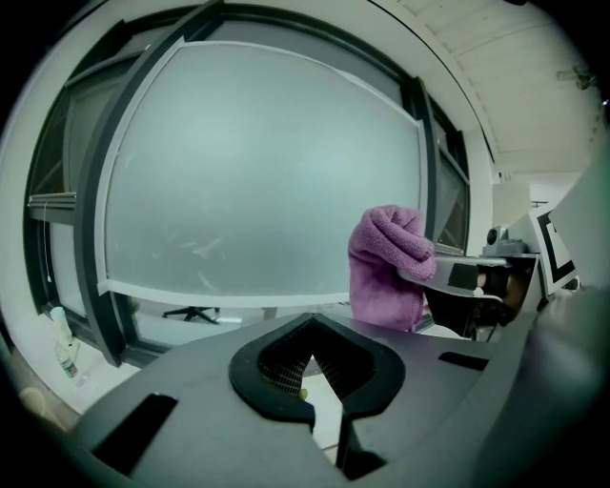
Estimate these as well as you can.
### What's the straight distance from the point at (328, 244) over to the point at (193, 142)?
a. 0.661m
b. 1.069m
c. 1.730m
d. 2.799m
a

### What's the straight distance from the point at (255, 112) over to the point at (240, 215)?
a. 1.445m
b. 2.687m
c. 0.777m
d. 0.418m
d

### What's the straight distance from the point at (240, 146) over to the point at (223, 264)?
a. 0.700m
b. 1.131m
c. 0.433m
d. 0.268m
c

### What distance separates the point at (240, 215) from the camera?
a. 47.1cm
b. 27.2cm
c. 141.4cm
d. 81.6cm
a

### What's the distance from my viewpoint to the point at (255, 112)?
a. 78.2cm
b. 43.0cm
b

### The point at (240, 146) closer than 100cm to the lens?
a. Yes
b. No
a

